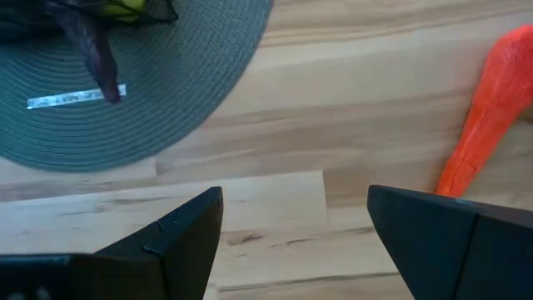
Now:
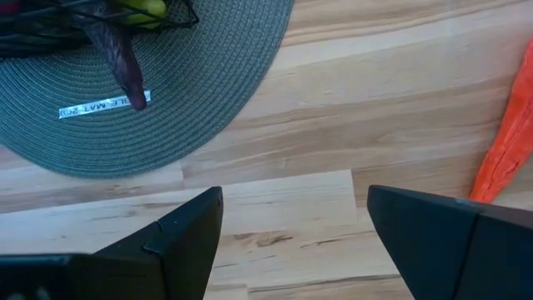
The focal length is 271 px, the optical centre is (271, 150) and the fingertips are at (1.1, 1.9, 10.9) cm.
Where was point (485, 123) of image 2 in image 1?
[448, 130]
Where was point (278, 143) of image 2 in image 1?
[253, 142]
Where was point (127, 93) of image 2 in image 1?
[100, 85]
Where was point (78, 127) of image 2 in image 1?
[48, 119]
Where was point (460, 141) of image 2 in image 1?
[425, 146]
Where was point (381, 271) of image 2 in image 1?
[348, 271]
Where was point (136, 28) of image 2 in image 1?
[113, 21]
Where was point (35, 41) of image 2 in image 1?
[6, 27]
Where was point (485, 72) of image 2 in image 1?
[448, 82]
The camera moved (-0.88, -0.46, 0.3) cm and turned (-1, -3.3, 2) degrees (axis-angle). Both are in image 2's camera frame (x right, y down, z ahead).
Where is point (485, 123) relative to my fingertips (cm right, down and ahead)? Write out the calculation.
In image 1: (448, 130)
Lens distortion: small, but the parallax is too slight for a reliable depth
Depth ≈ 20.6 cm
Right of the camera ≈ 16.5 cm
Down from the camera ≈ -2.1 cm
Offset = (right, down, depth) - fingertips = (16.5, -2.1, 20.6) - (1.1, 1.9, 10.9) = (15.4, -4.0, 9.7) cm
Would the fingertips close on that exact spot? no
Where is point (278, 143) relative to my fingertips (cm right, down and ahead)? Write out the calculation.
In image 1: (253, 142)
Lens distortion: small
Corrected for the turn = (253, 142) rotated by (1, 3.3, -2) degrees = (268, 138)
Disparity in x = 268 - 278 = -10 px
Pixels from centre = 268 - 271 = -3 px
Depth = (focal length * move right - pixels from centre * move ahead) / disparity = (271 * (-0.88) - (-3) * 0.3) / (-10) = (-238.48 - (-0.9)) / (-10) = -237.58 / (-10) = 23.8 cm
Right of the camera = (x - centre x) * depth / focal length = (278 - 271) * 23.8 / 271 = 0.6 cm
Down from the camera = (y - centre y) * depth / focal length = (143 - 150) * 23.8 / 271 = -0.6 cm
Offset = (right, down, depth) - fingertips = (0.6, -0.6, 23.8) - (1.1, 1.9, 10.9) = (-0.5, -2.5, 12.9) cm
Would the fingertips close on that exact spot? no
